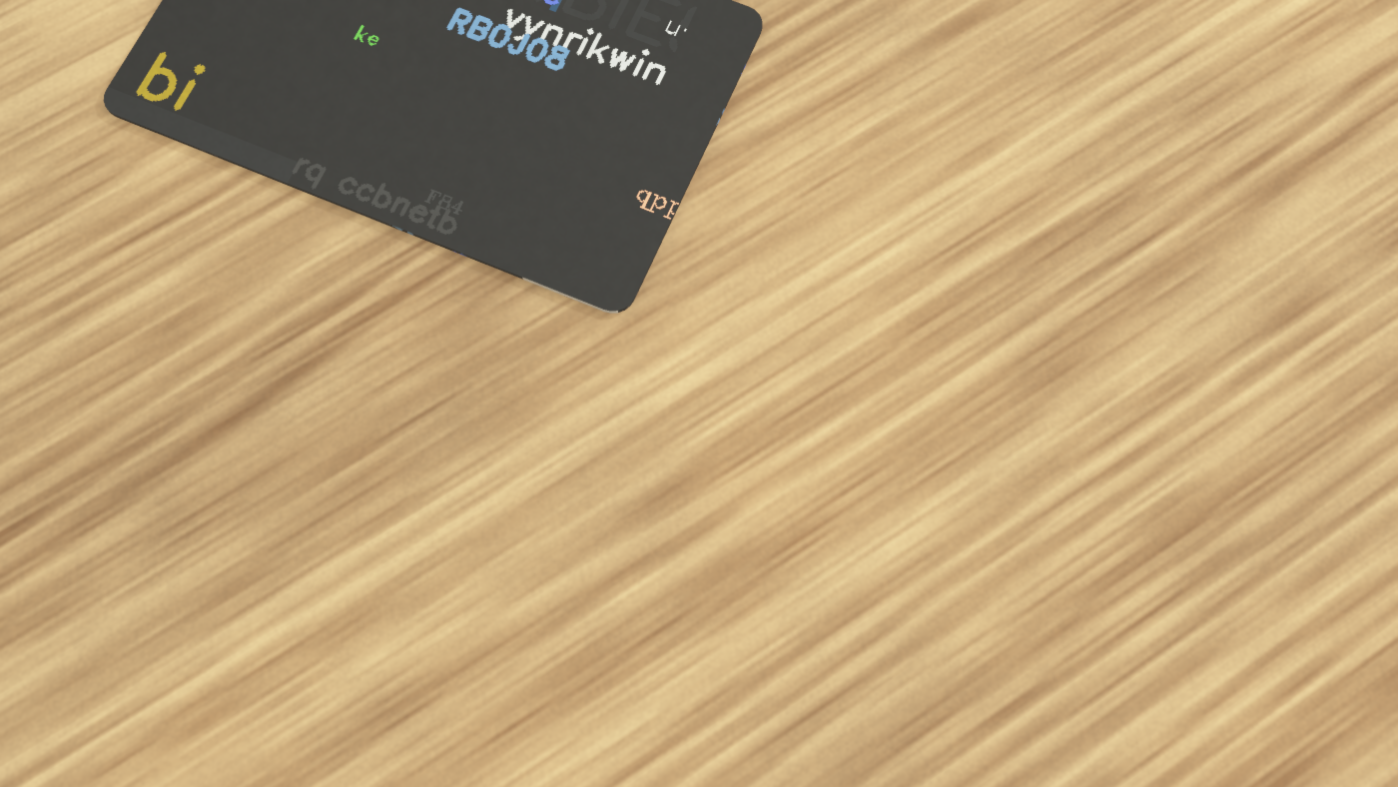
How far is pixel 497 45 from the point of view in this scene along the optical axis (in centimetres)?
23.0

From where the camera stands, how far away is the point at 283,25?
23.1cm

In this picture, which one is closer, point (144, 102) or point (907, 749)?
point (907, 749)

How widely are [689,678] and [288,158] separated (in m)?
0.096

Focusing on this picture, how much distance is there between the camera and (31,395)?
213 mm

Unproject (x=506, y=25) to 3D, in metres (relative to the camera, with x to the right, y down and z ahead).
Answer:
(-0.029, -0.056, 0.231)

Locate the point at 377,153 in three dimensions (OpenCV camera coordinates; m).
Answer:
(-0.047, -0.035, 0.224)

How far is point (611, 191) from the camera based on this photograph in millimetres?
222

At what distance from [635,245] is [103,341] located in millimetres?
76

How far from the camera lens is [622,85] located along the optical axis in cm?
22.8

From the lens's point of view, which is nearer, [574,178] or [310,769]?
[310,769]

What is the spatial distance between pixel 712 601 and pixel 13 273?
0.363 feet

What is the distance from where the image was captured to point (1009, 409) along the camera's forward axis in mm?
212

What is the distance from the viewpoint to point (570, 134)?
0.225 meters

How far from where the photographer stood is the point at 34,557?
0.205 metres
